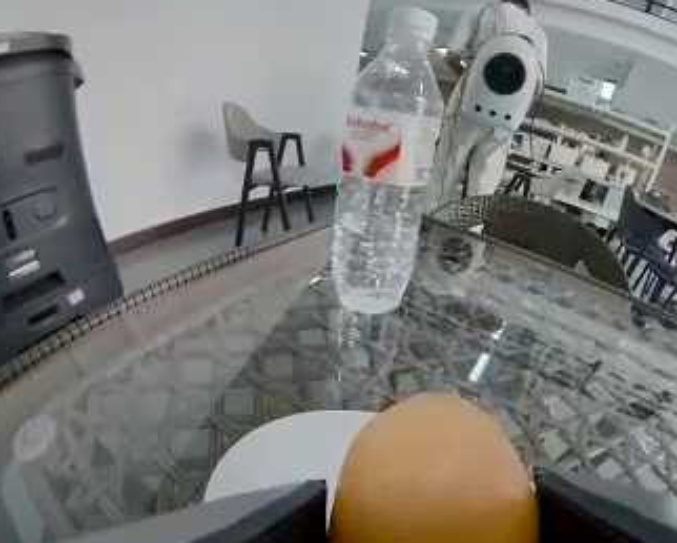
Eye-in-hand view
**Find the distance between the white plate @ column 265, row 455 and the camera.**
It's roughly 13.4 centimetres from the lens.

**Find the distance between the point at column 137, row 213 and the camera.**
It's roughly 176.0 centimetres from the lens.

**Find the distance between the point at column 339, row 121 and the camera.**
It's roughly 283.8 centimetres from the lens.

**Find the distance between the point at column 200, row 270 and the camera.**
It's roughly 31.2 centimetres from the lens.

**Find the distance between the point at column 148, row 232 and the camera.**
It's roughly 184.2 centimetres from the lens.

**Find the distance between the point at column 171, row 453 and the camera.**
It's roughly 15.9 centimetres from the lens.

